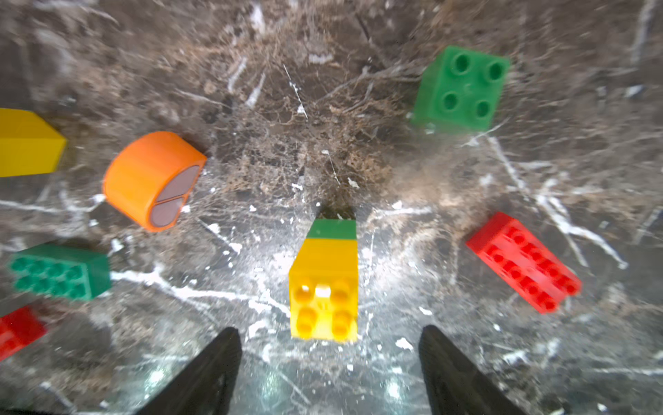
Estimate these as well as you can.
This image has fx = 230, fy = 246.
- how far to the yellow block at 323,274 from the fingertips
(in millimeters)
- 24 millimeters
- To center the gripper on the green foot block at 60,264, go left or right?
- Left
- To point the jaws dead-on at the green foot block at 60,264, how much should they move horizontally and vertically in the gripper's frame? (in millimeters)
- Left: 218 millimeters / down: 34 millimeters
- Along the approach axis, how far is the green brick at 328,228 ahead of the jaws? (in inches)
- 2.9 inches
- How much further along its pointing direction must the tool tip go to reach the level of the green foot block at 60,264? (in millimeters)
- 83 millimeters
